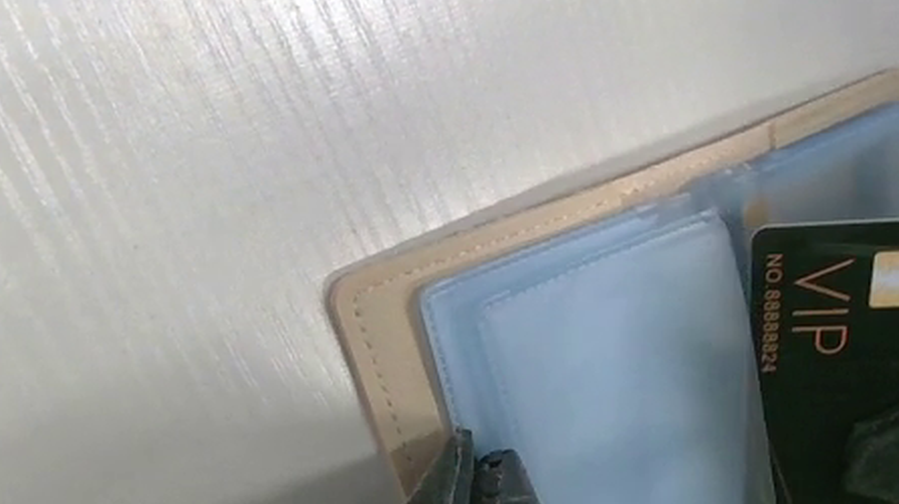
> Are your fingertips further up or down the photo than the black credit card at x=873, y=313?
down
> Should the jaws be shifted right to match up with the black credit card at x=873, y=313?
yes
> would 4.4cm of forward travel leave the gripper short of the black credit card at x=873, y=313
no
